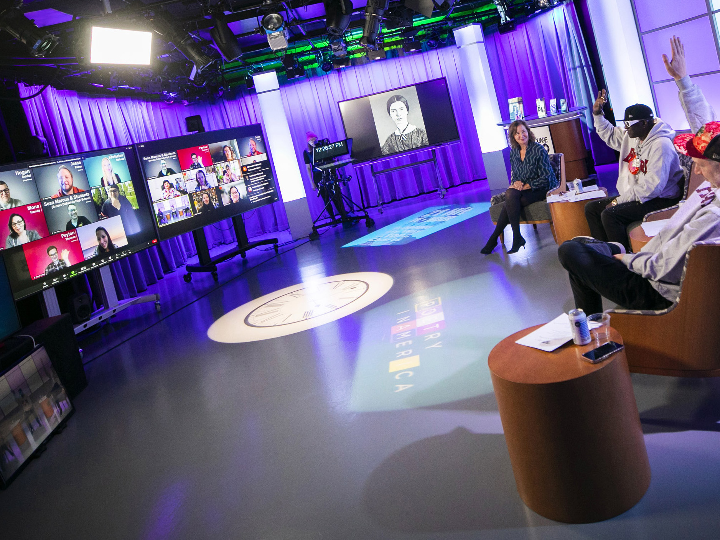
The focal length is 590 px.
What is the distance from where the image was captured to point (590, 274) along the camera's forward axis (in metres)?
2.50

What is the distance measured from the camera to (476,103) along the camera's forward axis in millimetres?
9997

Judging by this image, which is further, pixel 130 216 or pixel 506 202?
pixel 130 216

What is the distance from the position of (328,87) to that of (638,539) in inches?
424

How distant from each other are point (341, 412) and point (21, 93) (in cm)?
590

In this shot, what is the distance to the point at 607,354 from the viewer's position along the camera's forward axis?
5.82 feet

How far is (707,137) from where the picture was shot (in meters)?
2.13

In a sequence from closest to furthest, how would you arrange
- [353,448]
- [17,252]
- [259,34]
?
[353,448], [17,252], [259,34]

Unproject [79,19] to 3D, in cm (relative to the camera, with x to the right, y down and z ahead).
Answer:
(-254, -228, 559)

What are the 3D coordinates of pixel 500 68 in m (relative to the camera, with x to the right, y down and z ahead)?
(2.70, -3.87, 11.13)

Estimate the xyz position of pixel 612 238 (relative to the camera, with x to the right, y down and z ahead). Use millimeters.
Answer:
(1821, -226, 4122)

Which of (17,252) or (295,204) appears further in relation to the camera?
(295,204)

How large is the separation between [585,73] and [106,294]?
785 cm

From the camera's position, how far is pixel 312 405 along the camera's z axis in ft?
10.7

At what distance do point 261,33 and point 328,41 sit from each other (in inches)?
88.3

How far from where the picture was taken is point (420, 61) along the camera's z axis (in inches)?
453

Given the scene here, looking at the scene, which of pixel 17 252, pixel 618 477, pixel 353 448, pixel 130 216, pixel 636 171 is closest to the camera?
pixel 618 477

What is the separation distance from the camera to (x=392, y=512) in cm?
212

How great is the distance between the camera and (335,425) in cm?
295

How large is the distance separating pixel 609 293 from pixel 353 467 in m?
1.31

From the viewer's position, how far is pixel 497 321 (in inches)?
148

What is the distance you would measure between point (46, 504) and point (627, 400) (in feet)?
8.79

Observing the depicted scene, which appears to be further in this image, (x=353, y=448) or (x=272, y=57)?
(x=272, y=57)
